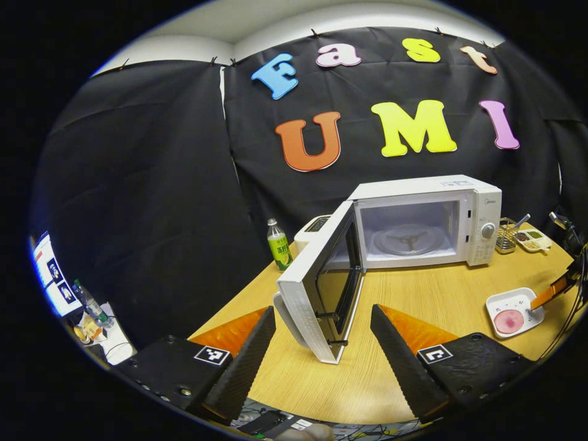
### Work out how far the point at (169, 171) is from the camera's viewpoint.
~0.681 m

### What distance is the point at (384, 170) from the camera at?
~0.729 m

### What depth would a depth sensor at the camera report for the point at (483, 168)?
~0.516 m

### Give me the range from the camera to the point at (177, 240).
~0.716 m

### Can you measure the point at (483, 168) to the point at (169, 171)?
~1.341 m

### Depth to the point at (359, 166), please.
~0.758 m

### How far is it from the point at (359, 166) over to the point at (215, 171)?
~0.638 m

